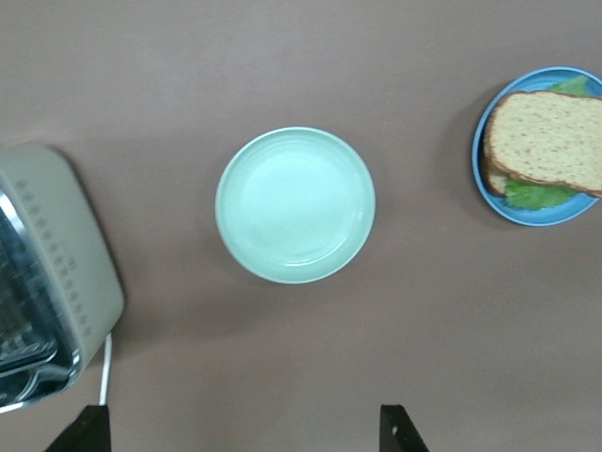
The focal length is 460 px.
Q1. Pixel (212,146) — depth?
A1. 57.5 centimetres

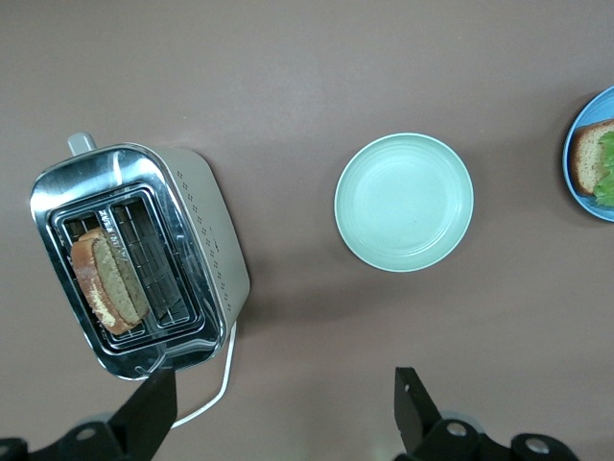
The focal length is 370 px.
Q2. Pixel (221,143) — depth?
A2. 53.8 centimetres

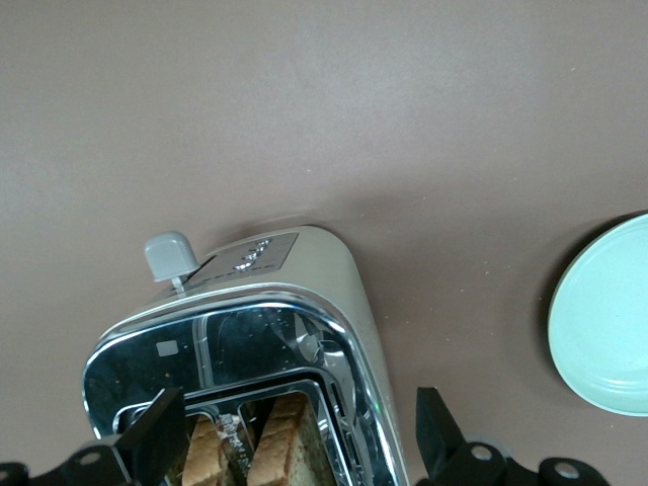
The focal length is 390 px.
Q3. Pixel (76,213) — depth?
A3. 36.4 centimetres

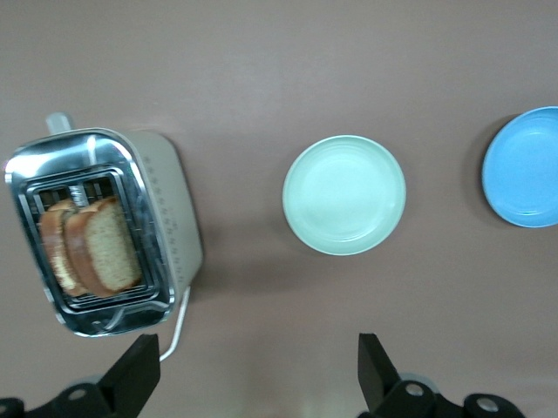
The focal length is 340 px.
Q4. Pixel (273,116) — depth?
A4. 54.5 centimetres

